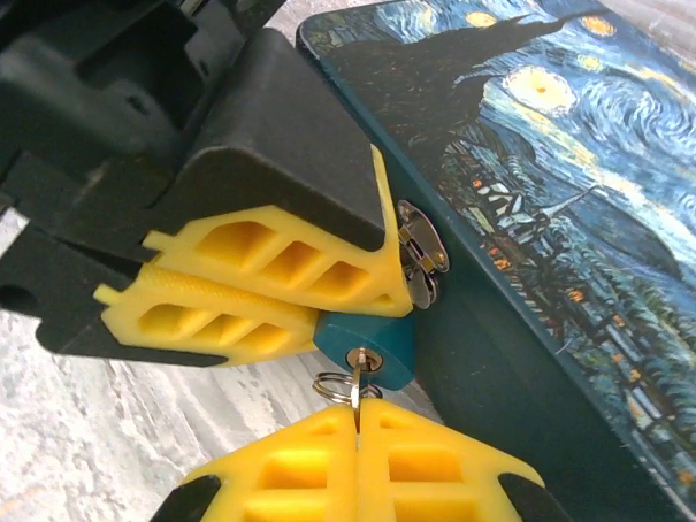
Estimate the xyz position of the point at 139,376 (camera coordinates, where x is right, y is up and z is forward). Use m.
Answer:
(-0.070, -0.039, 0.151)

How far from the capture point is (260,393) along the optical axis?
15.3cm

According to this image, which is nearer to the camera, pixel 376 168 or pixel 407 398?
pixel 376 168

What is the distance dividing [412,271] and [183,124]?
0.243ft

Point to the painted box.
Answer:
(581,209)

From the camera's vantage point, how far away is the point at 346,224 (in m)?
0.083

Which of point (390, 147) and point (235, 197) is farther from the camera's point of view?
point (390, 147)

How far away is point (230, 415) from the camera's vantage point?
148 mm

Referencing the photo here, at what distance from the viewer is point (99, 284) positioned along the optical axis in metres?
0.079

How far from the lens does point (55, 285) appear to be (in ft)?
0.258

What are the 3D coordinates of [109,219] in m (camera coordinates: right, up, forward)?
(-0.036, 0.006, 0.067)

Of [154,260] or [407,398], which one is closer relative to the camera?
[154,260]

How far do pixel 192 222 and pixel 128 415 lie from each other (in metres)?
0.102

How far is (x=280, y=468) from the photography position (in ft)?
0.241

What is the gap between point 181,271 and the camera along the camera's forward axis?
0.265 ft

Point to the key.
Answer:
[357, 386]

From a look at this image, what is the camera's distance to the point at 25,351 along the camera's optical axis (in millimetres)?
151

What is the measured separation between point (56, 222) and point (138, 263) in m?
0.016

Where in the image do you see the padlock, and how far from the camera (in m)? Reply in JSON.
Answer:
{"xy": [373, 345], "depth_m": 0.104}

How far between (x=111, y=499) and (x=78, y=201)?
0.353 ft
